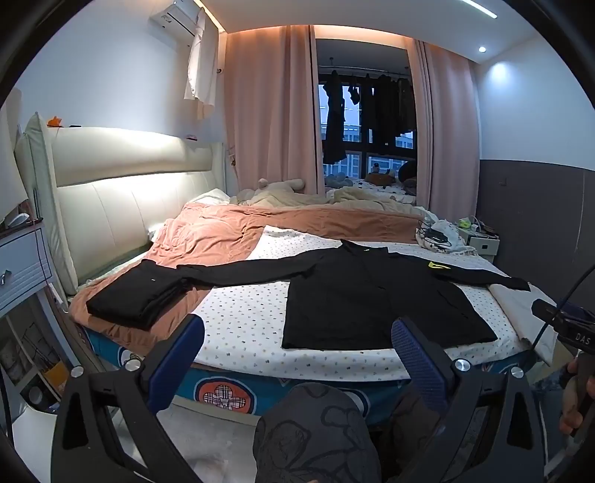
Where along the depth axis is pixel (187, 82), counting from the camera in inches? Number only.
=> 43
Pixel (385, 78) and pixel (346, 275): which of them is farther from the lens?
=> pixel (385, 78)
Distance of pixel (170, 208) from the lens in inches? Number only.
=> 47
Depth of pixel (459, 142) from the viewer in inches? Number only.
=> 61
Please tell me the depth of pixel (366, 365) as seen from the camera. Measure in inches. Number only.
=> 14
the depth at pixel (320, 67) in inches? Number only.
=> 77
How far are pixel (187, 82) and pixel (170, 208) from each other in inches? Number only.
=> 35
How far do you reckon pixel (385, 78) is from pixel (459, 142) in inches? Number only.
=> 41
